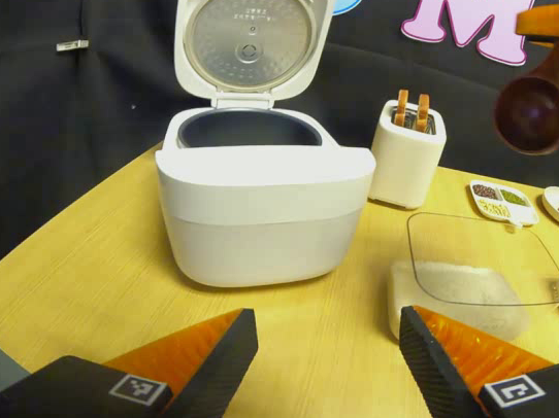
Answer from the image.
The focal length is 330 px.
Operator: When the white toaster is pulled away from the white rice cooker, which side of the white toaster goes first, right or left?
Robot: right
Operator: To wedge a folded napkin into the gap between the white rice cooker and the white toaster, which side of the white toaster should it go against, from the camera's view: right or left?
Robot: left
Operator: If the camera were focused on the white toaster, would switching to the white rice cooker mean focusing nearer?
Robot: yes
